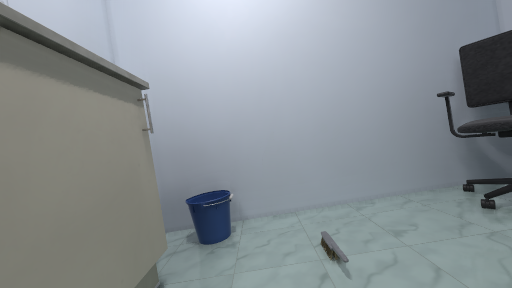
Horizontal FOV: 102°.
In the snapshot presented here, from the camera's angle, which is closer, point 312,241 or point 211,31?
point 312,241

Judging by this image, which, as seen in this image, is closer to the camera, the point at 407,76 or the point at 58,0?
the point at 58,0

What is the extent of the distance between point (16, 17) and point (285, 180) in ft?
4.671

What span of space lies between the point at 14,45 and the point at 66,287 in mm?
533

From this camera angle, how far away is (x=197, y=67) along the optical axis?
1.542 metres

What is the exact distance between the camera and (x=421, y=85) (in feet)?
5.019

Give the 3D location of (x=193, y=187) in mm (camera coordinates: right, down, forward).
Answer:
(-464, 323, 1548)

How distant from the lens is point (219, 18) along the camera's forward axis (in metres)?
1.538

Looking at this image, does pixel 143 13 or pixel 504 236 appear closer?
pixel 504 236

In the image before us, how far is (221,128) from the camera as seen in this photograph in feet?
5.064

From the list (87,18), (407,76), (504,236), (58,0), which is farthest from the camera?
(407,76)

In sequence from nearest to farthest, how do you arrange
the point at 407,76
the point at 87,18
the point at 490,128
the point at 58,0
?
the point at 490,128, the point at 58,0, the point at 87,18, the point at 407,76

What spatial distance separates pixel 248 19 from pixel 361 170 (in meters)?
1.391

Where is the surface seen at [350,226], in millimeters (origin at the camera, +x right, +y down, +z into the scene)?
(532, 465, 1174)

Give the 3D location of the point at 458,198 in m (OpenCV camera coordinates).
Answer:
(1.270, 0.342, 1.307)

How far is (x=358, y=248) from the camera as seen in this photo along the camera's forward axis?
0.951 m

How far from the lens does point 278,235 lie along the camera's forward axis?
1.210m

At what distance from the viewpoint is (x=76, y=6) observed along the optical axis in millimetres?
1261

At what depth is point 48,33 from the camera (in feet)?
1.603

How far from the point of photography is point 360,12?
1529 millimetres

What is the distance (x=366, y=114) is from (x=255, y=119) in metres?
0.818

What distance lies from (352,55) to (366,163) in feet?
2.629

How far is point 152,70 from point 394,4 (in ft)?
6.052
